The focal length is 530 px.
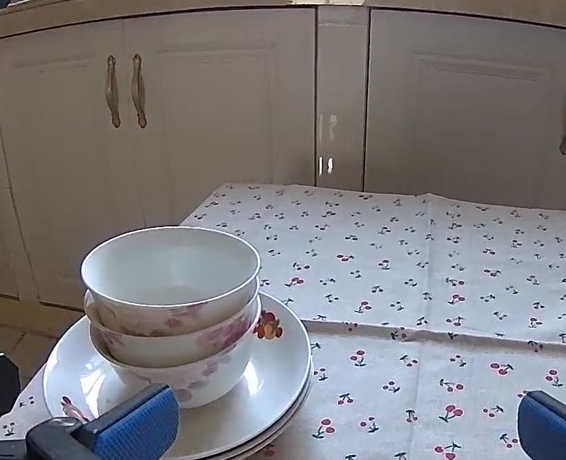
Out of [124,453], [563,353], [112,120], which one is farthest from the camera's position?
[112,120]

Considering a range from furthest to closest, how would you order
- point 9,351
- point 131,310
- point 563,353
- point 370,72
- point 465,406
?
point 9,351 → point 370,72 → point 563,353 → point 465,406 → point 131,310

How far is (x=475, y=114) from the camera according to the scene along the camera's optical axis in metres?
0.819

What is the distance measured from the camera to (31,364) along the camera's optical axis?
1.230m

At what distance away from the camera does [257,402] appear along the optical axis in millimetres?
322

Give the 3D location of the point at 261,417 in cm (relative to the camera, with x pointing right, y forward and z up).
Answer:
(-1.5, 30.4, -11.2)

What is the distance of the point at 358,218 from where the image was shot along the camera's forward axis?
60.9 centimetres

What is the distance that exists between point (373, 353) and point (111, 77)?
804 mm

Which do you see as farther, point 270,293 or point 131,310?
point 270,293

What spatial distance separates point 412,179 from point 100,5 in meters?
0.650

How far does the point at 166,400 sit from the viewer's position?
12.9cm

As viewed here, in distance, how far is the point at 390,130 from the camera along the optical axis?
87.3cm

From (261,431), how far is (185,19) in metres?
0.790

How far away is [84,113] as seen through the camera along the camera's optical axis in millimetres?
1016

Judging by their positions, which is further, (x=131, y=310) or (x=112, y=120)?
(x=112, y=120)

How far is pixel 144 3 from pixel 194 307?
74.8 cm

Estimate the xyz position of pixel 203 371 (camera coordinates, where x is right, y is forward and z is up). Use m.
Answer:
(-0.046, 0.287, -0.078)

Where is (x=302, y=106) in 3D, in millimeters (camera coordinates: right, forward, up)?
(31, 897, 213)

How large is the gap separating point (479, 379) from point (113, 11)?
84.9 cm

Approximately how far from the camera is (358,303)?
453mm

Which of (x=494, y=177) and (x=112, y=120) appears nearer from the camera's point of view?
(x=494, y=177)

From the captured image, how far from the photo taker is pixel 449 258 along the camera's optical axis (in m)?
0.515

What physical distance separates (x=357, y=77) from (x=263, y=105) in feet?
0.566
